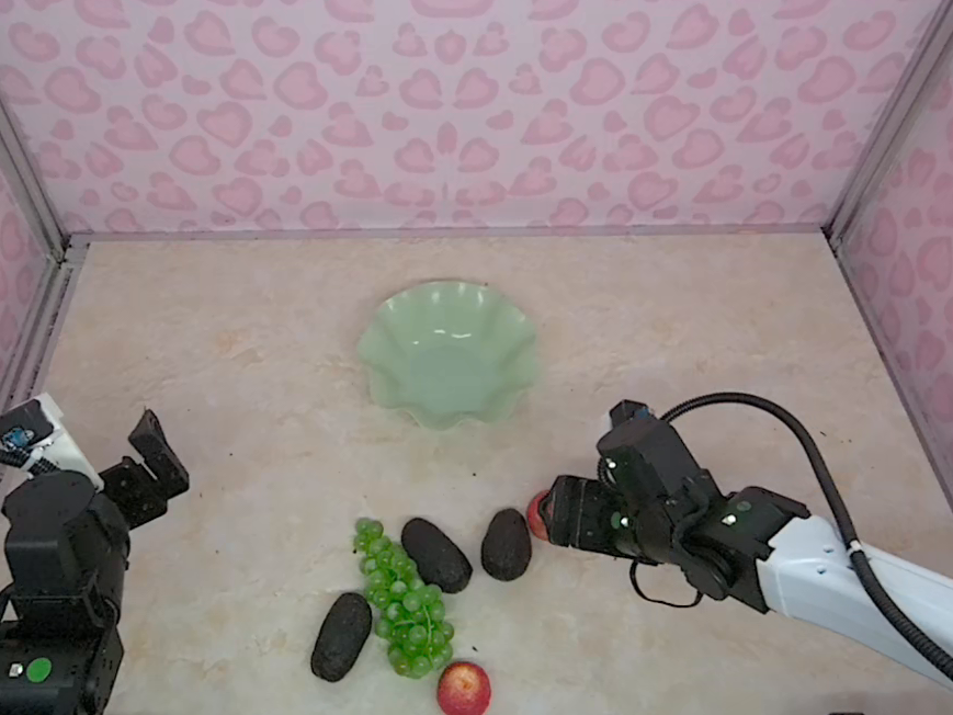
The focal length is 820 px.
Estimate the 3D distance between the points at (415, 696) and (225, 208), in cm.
73.6
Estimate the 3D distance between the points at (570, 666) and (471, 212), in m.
0.655
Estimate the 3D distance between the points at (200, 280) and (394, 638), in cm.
59.6
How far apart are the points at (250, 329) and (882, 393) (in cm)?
83.6
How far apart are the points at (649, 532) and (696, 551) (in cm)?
7.5
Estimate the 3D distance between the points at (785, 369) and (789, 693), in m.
0.409
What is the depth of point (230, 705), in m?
0.820
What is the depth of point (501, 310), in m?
1.070
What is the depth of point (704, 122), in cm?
112.3
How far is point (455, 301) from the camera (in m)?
1.090
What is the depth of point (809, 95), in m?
1.087
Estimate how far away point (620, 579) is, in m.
0.906
